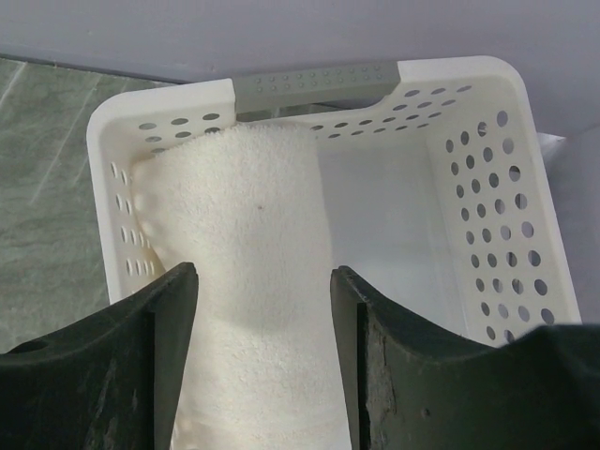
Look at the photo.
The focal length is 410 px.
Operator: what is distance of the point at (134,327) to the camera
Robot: 0.087m from the camera.
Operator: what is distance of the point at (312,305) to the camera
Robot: 0.202m from the camera.
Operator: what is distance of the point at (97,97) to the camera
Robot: 0.246m from the camera.
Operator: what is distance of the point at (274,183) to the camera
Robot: 0.199m from the camera.
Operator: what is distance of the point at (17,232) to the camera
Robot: 0.229m from the camera.
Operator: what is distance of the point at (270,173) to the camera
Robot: 0.199m from the camera.
